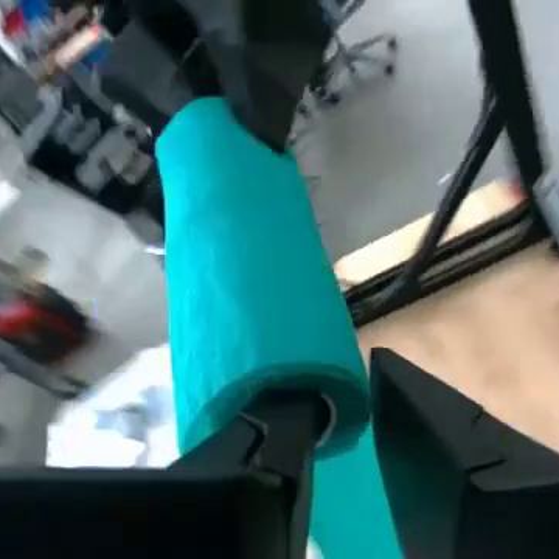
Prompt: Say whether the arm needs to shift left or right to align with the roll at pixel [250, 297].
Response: left

